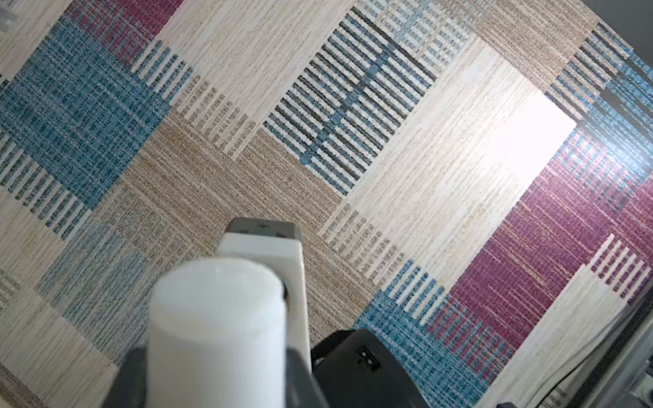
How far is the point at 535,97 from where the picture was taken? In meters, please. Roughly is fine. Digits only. 0.76
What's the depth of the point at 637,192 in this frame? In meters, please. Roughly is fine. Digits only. 0.83
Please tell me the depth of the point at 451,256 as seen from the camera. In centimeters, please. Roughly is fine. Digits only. 78
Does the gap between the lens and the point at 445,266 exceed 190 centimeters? Nope.
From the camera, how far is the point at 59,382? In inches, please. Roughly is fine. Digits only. 27
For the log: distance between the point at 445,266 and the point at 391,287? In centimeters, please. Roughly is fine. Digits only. 9
